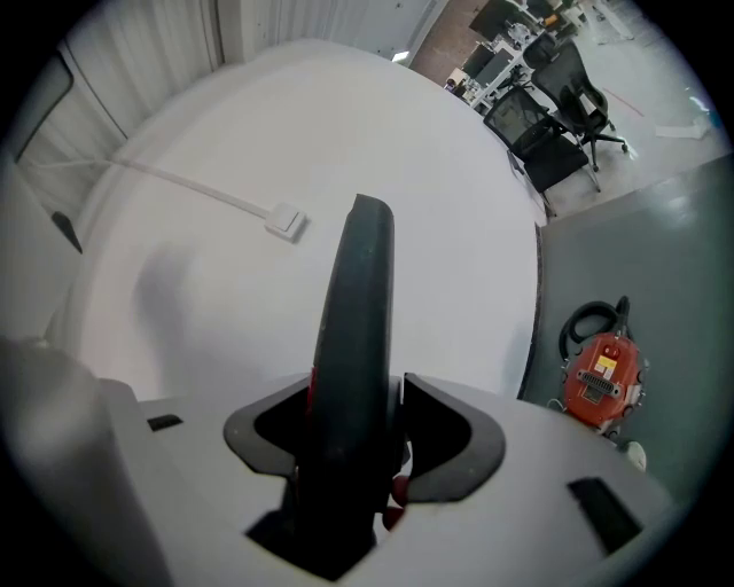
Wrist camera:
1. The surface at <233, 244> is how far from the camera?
41.6cm
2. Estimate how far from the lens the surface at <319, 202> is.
49.9cm
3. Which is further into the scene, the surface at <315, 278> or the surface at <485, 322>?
the surface at <485, 322>
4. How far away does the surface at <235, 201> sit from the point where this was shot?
42.5cm
